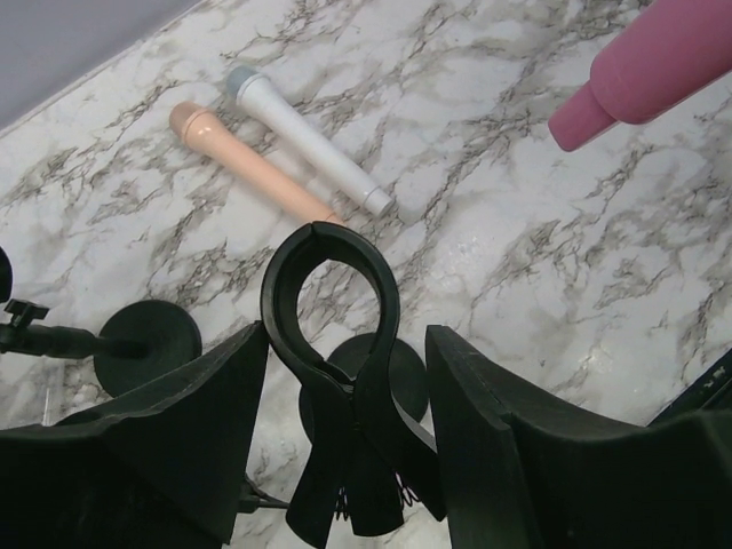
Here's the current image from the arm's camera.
- the point at (516, 248) camera distance: 47.7 cm.
- additional distance the point at (464, 79) beyond the point at (631, 440): 48.4 cm.
- larger camera distance the point at (556, 297) or the point at (265, 48): The point at (265, 48).
- the point at (669, 141) distance from lens: 49.7 cm.
- the point at (436, 101) camera depth: 52.0 cm.
- est. distance the point at (436, 101) to the point at (265, 48): 22.0 cm.
- the point at (464, 79) / the point at (516, 248) distance: 21.3 cm.
